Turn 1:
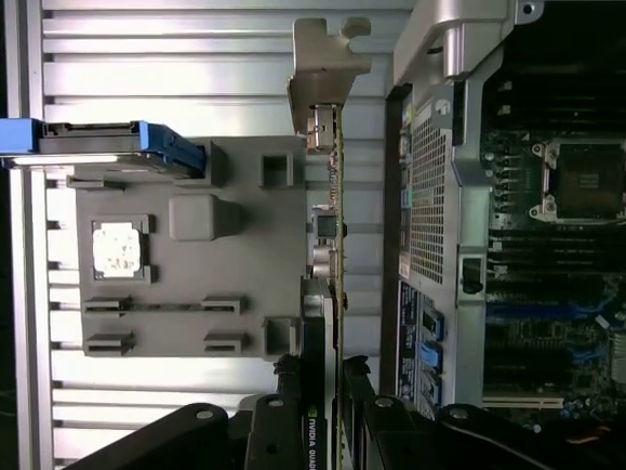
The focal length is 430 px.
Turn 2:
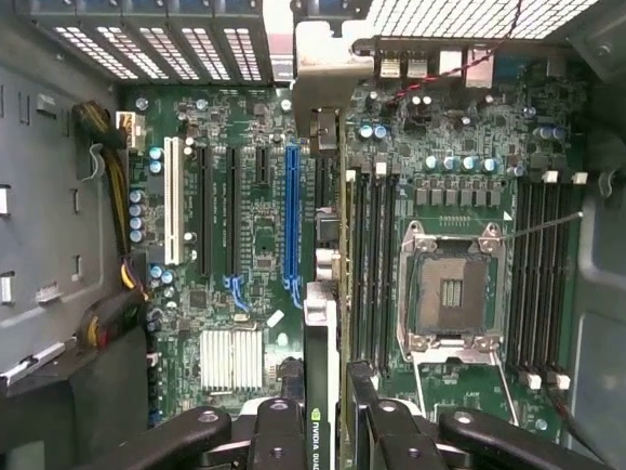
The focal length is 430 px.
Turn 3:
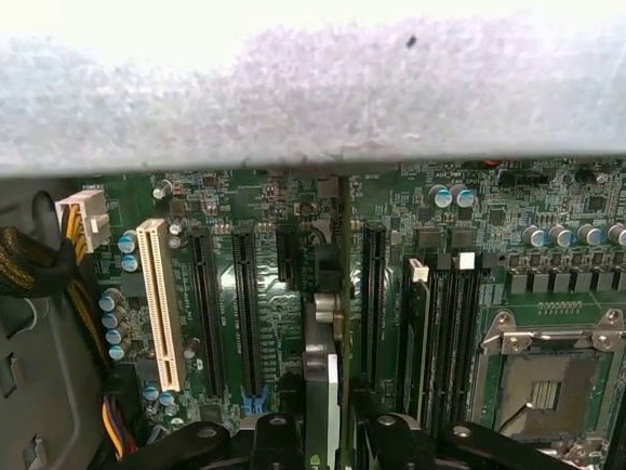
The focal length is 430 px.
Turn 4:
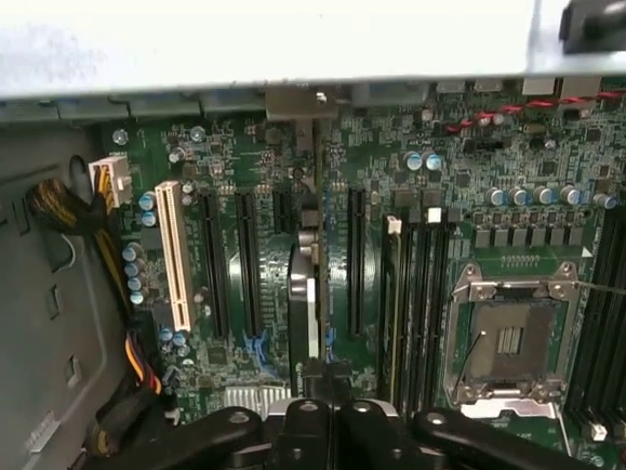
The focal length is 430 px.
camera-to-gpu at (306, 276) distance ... 180 millimetres
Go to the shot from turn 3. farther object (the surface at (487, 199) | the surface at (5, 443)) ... the surface at (487, 199)
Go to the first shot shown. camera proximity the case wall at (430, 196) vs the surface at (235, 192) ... the case wall at (430, 196)
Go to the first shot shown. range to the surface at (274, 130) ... 404 millimetres
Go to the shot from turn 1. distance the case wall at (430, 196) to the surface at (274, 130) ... 176 millimetres
